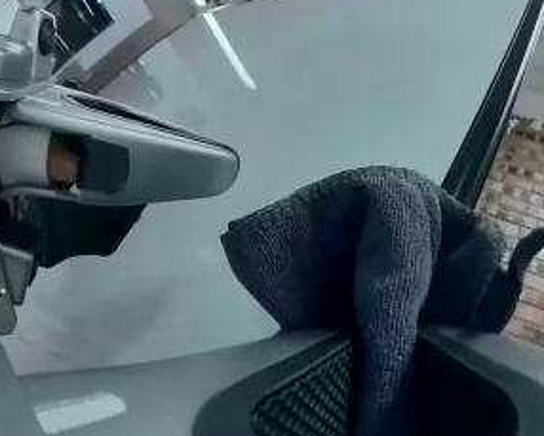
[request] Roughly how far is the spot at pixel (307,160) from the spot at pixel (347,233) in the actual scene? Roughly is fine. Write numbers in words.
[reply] eleven centimetres
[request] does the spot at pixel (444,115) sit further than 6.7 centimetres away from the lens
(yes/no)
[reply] yes
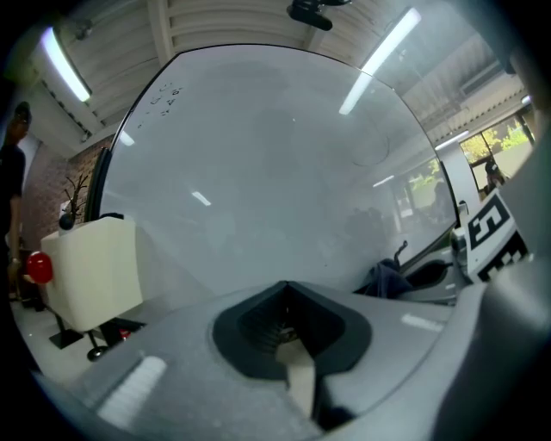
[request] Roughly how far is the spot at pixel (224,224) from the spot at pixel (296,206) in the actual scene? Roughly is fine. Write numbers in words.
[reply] thirteen centimetres
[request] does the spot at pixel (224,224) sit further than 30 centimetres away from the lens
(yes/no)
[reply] no
